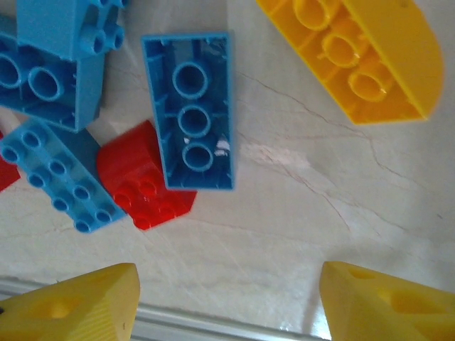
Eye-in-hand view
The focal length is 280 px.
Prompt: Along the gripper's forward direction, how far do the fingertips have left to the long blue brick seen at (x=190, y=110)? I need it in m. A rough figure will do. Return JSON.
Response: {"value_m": 0.05}

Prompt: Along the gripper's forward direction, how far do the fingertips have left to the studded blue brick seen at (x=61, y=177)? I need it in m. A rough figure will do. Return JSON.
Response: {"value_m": 0.05}

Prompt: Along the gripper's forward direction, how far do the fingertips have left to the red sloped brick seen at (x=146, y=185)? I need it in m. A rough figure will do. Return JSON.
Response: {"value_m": 0.05}

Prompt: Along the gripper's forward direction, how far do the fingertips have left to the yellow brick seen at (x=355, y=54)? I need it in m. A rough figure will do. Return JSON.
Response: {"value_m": 0.03}

